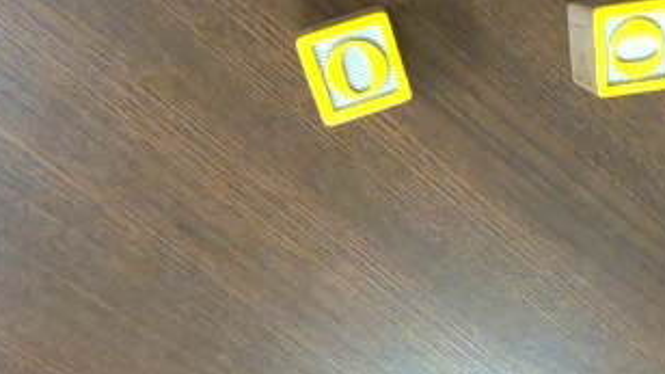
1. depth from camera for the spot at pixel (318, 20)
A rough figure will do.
10 inches.
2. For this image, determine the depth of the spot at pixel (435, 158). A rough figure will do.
10 inches.
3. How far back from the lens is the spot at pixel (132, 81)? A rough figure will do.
10 inches.
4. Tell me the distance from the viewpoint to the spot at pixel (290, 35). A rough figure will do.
10 inches.
